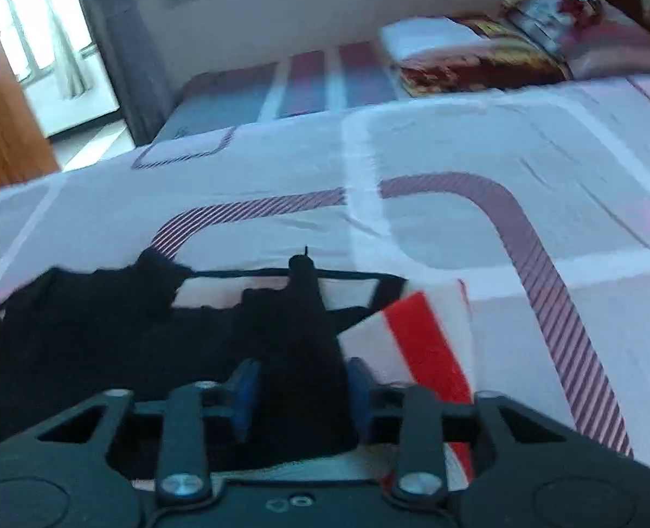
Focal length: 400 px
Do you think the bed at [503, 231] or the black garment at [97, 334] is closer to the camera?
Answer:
black garment
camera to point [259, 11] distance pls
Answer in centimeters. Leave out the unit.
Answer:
147
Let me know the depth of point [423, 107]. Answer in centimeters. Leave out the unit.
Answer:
37
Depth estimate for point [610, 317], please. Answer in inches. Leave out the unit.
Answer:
7
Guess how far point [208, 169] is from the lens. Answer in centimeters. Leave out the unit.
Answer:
35
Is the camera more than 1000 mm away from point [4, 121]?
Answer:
yes
